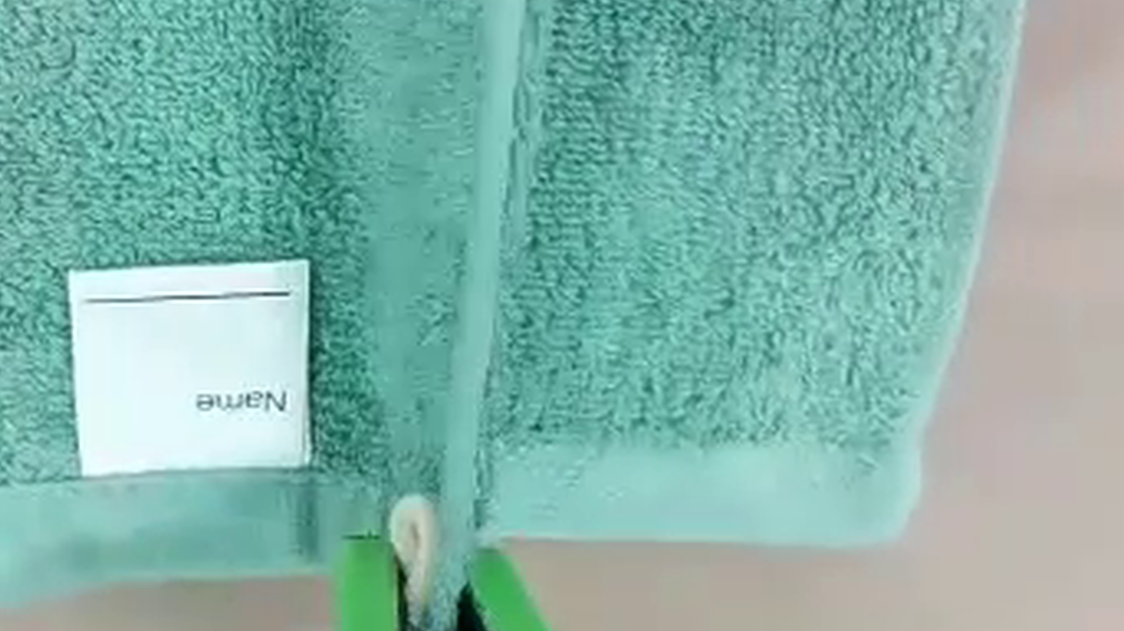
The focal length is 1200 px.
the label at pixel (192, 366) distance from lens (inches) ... 6
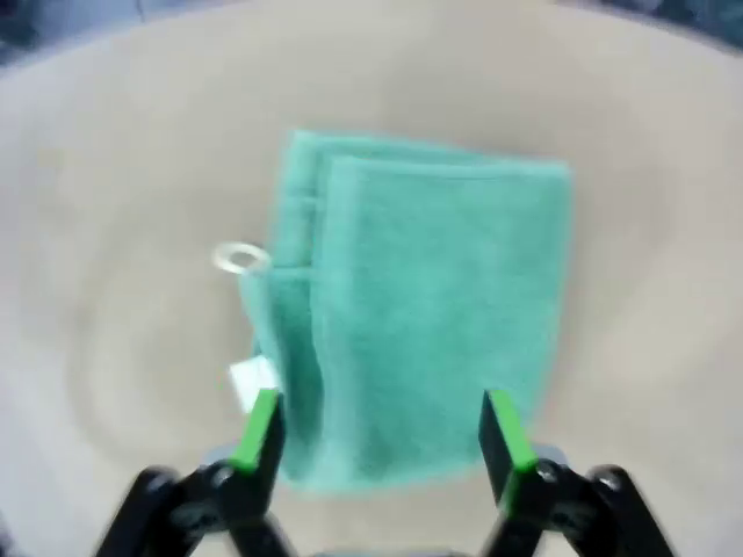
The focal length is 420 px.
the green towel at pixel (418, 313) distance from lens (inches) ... 10
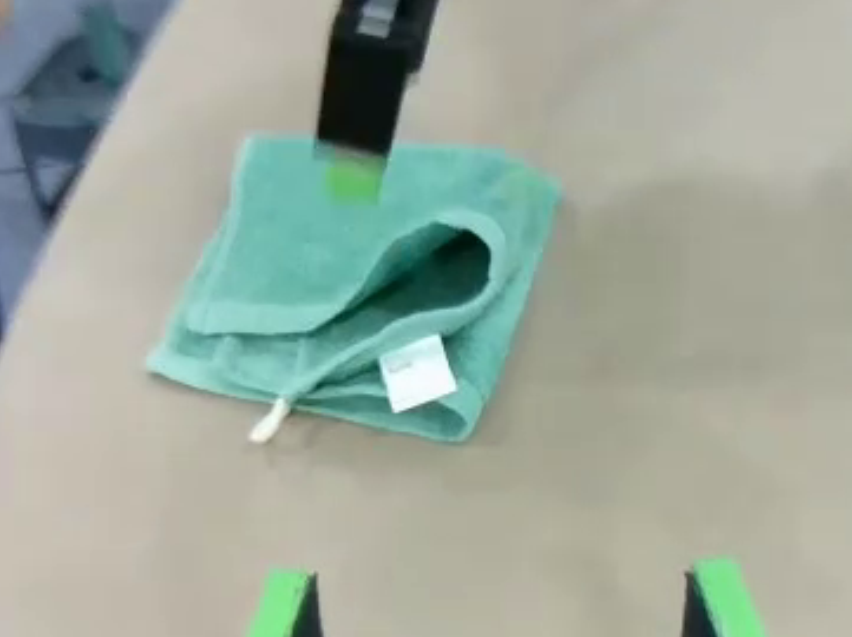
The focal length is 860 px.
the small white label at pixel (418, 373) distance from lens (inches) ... 17
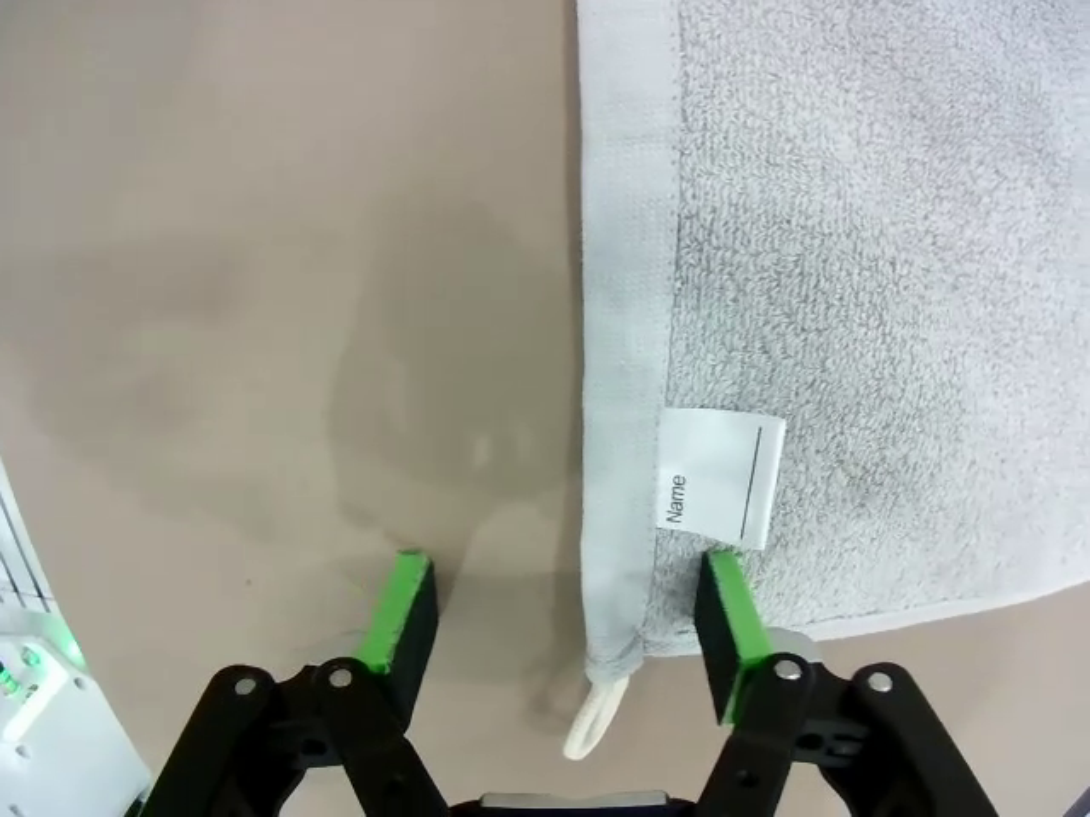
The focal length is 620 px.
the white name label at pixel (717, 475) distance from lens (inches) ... 5
